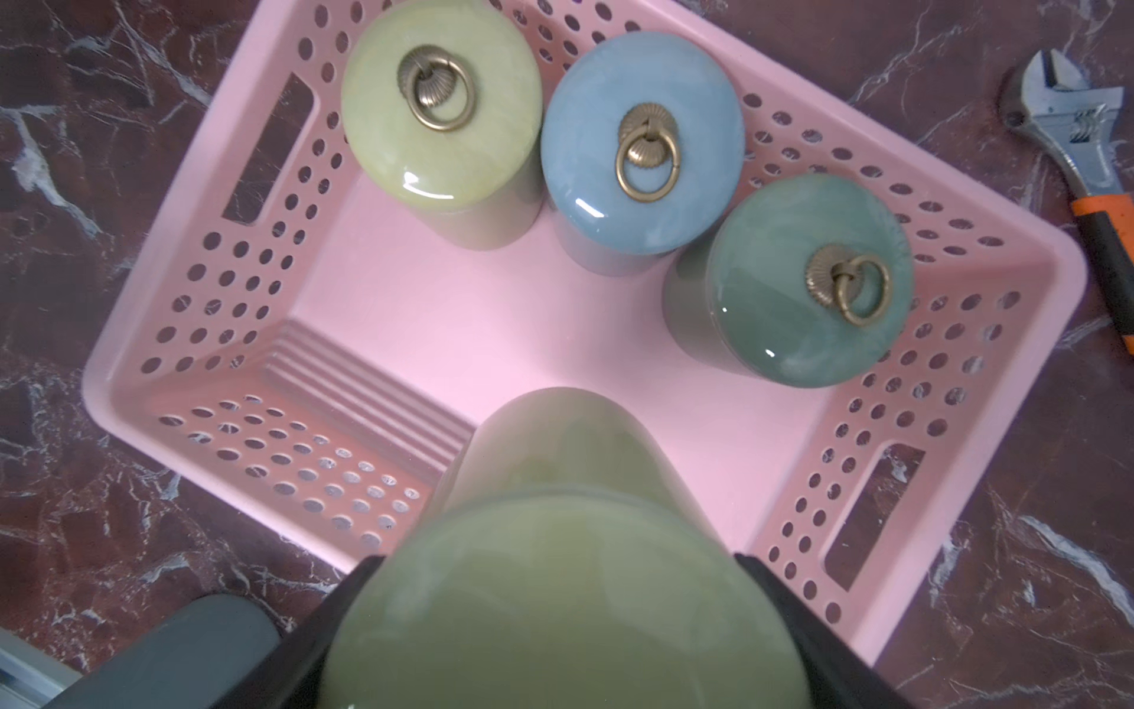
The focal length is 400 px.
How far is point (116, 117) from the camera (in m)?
0.24
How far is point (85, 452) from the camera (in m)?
0.25
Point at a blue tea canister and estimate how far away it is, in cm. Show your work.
Pixel: (644, 122)
Opposite edges: (543, 169), (743, 132)
Size in the image = sqrt((743 - 543)^2 + (169 - 132)^2) = 203 px
Physical size: about 7.9 cm
Depth = focal length * physical size / size in the image = 400 * 7.9 / 203 = 15.6 cm
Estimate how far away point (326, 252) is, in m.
0.24
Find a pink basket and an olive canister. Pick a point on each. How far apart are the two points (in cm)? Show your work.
Pink basket: at (313, 397), depth: about 24.6 cm
Olive canister: at (443, 90), depth: about 14.4 cm
Difference across the image: about 15.9 cm
Depth difference = 24.6 - 14.4 = 10.2 cm
Distance = sqrt(difference across the image^2 + depth difference^2) = sqrt(15.9^2 + 10.2^2) = 18.9 cm
